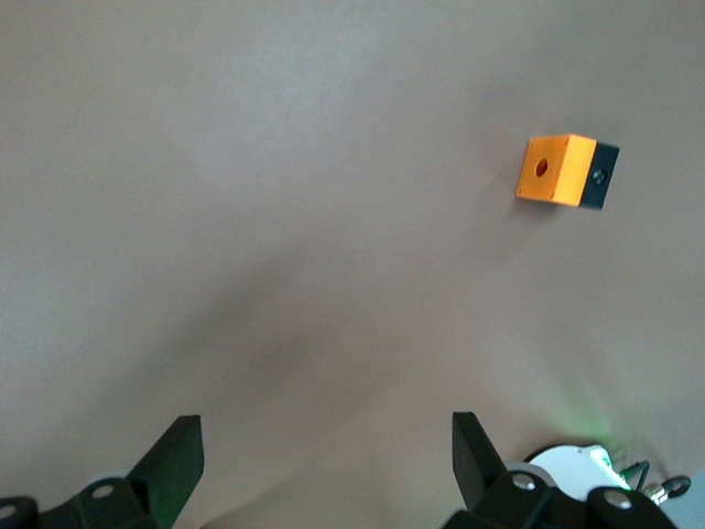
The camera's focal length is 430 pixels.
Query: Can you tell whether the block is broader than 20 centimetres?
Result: No
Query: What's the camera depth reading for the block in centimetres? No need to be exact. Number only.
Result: 45
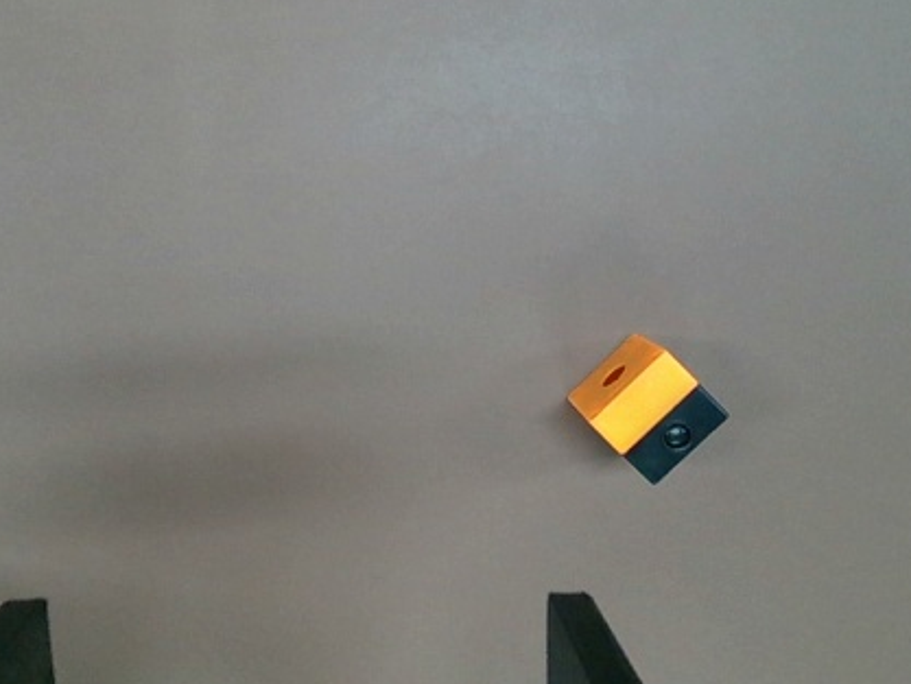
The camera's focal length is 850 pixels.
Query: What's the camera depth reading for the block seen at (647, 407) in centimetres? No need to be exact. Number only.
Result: 57
